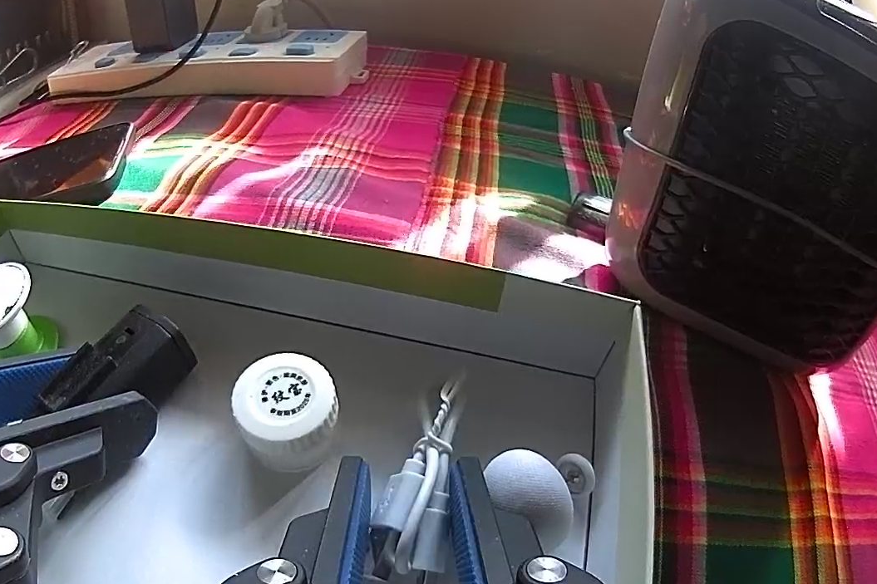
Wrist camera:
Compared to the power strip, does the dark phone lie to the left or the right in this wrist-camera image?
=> Left
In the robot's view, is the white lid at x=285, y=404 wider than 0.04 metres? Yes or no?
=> No
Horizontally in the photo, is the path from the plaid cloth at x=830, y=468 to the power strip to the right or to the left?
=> Left
